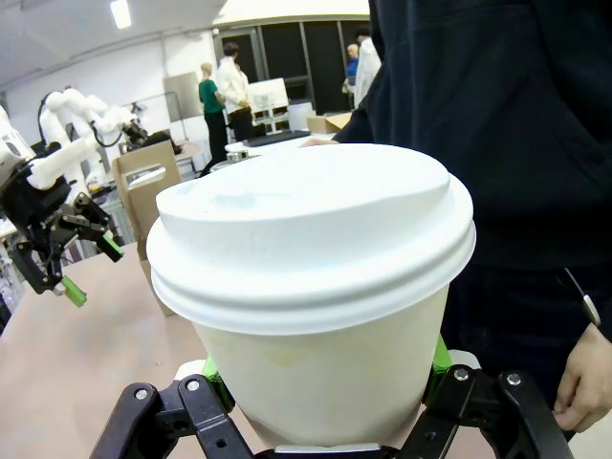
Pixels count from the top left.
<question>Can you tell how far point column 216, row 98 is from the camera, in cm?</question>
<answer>About 416.7 centimeters</answer>
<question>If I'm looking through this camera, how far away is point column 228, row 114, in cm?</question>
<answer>About 392.5 centimeters</answer>
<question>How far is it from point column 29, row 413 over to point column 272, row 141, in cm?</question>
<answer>About 161.7 centimeters</answer>
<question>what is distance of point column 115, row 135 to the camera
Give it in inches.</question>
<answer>About 72.4 inches</answer>
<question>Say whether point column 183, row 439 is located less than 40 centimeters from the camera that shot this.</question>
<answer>Yes</answer>
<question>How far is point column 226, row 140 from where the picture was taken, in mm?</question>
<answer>About 4450 millimeters</answer>
